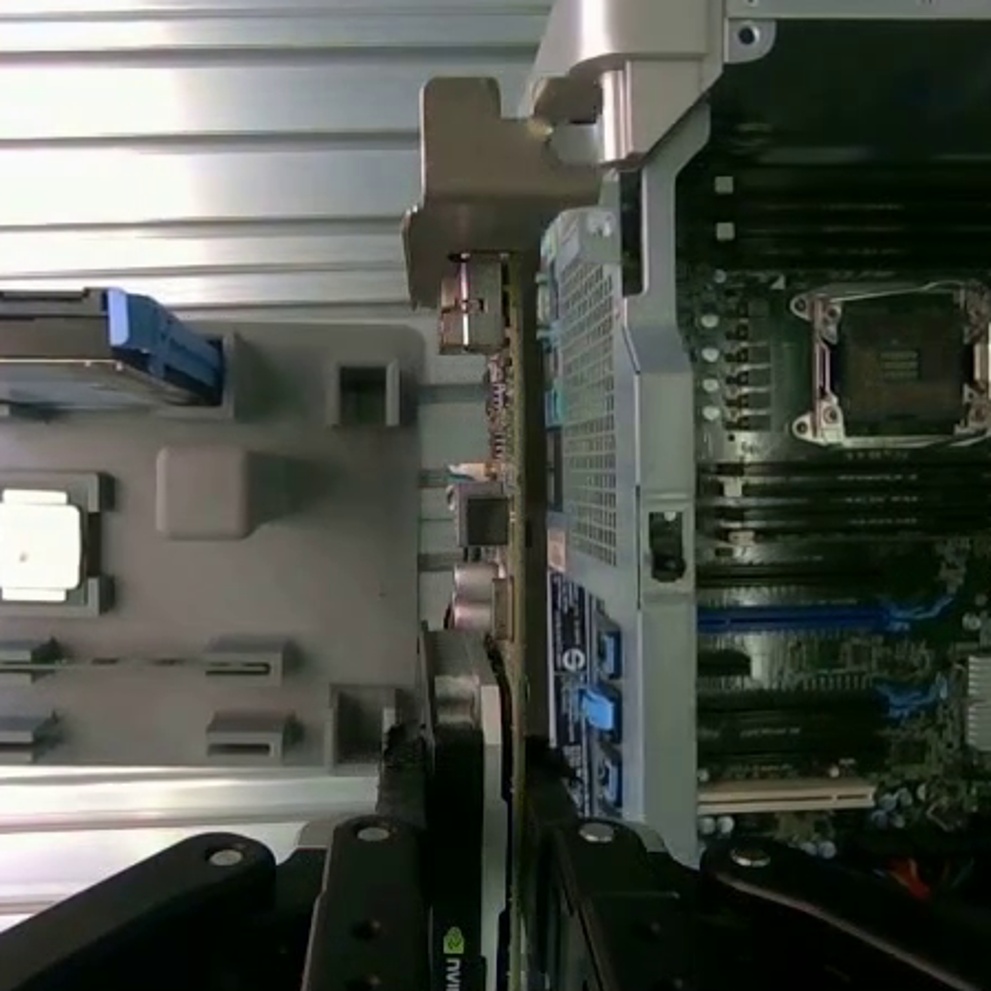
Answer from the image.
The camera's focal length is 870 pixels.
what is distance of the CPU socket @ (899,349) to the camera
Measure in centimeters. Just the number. 39.7
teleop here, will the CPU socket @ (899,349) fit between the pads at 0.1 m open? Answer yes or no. Yes
